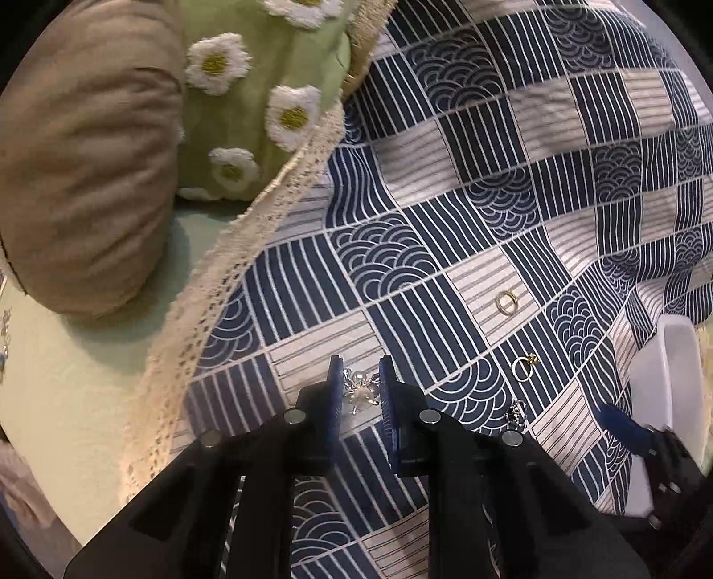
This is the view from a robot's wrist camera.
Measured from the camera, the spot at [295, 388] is 6.7 inches away.
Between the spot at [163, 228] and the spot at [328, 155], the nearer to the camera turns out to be the spot at [163, 228].
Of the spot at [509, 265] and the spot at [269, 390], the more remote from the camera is the spot at [509, 265].
